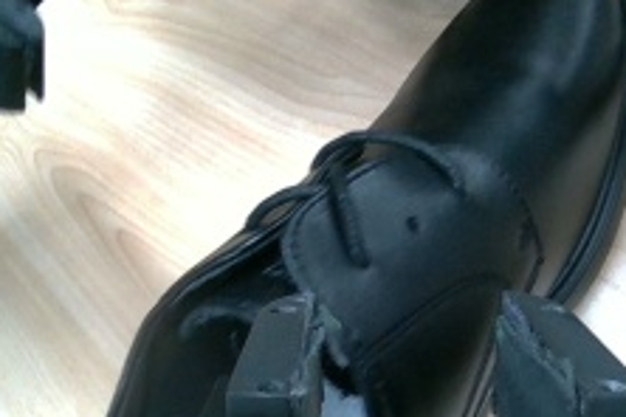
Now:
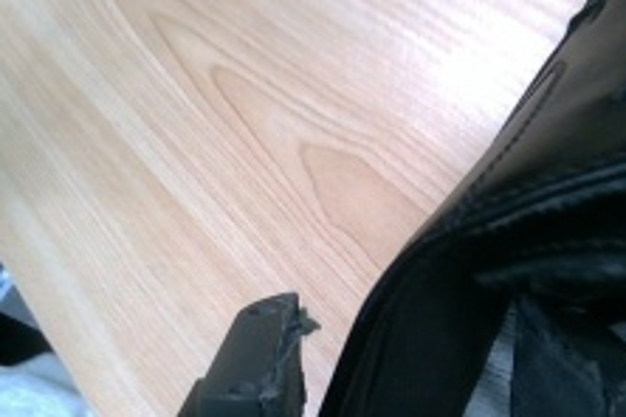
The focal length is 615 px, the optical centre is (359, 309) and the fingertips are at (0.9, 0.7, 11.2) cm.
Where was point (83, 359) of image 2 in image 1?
out of view
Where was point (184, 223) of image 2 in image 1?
[87, 346]
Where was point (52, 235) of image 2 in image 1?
out of view
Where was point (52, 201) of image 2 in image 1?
out of view
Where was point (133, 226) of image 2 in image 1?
[48, 351]
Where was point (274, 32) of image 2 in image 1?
[162, 204]
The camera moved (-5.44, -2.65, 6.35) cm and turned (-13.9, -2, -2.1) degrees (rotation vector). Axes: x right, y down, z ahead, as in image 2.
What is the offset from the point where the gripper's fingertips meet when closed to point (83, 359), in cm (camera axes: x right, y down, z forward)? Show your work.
In image 1: out of view, so can't triangulate
Depth by eye ~ 24.0 cm
Right of the camera = (x - centre x) * depth / focal length = (83 - 359) * 24.0 / 615 = -10.8 cm
Down from the camera = (y - centre y) * depth / focal length = (359 - 309) * 24.0 / 615 = 2.0 cm
From the fingertips = (right, down, depth) - fingertips = (-10.8, 2.0, 24.0) - (0.9, 0.7, 11.2) = (-11.7, 1.3, 12.8) cm
Would the fingertips close on that exact spot? no
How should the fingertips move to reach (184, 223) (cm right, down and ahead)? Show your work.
In image 1: (87, 346)
Lens distortion: small
Corrected for the turn = (87, 346) rotated by (13.9, 2, 2.1) degrees = (110, 186)
Parallax in x = 110 - 184 = -74 px
Pixels from centre = 110 - 359 = -249 px
Depth = (focal length * move right - pixels from centre * move ahead) / parallax = (615 * (-5.44) - (-249) * 6.35) / (-74) = (-3345.6 - (-1581.15)) / (-74) = -1764.45 / (-74) = 23.8 cm
Right of the camera = (x - centre x) * depth / focal length = (184 - 359) * 23.8 / 615 = -6.8 cm
Down from the camera = (y - centre y) * depth / focal length = (223 - 309) * 23.8 / 615 = -3.3 cm
From the fingertips = (right, down, depth) - fingertips = (-6.8, -3.3, 23.8) - (0.9, 0.7, 11.2) = (-7.7, -4.0, 12.6) cm
Would the fingertips close on that exact spot? no
